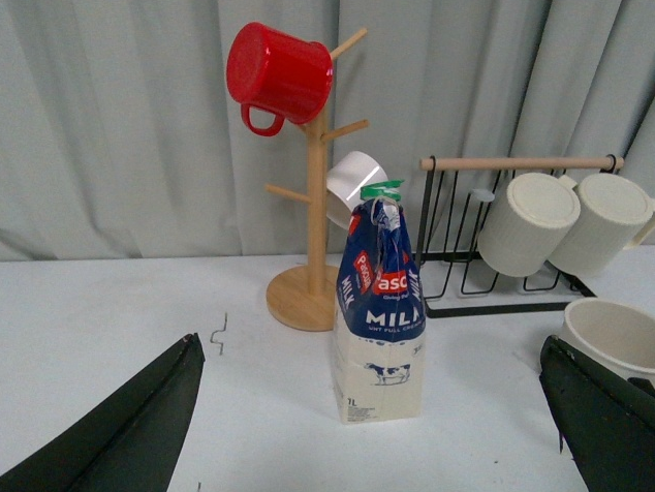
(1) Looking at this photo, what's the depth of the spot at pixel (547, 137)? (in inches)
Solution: 20.9 in
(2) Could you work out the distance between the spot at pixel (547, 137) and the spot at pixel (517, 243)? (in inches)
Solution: 7.3 in
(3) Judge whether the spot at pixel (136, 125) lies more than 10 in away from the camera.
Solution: Yep
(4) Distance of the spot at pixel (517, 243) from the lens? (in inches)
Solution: 17.3 in
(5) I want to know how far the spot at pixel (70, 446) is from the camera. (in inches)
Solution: 2.5 in
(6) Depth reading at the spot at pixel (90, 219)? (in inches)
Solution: 21.6 in
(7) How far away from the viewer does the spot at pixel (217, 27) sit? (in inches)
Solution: 17.1 in
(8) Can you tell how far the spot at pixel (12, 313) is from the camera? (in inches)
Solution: 19.5 in
